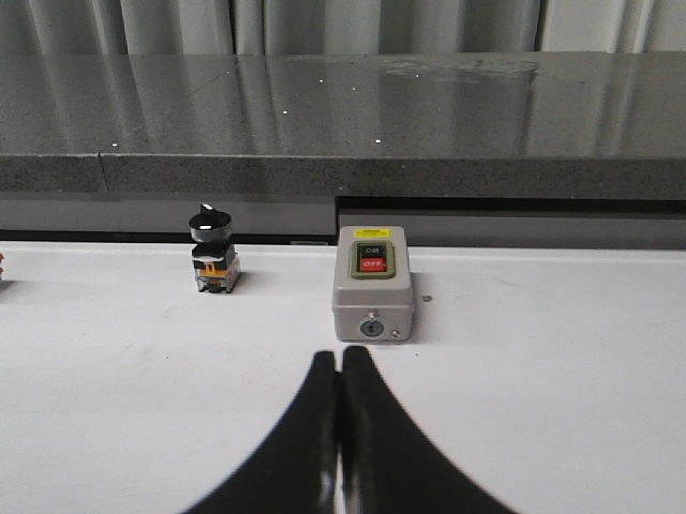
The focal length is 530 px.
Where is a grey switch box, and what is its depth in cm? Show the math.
Location: (372, 305)
Opposite edges: (334, 283), (411, 283)
Size in the image = 411 − 334 = 77 px
Actual size ≈ 5.4 cm
Distance = focal length × actual size ÷ size in the image = 530 × 5.4 ÷ 77 = 37.2 cm
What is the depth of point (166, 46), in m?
1.07
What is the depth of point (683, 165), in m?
0.45
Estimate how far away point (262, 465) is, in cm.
7.0
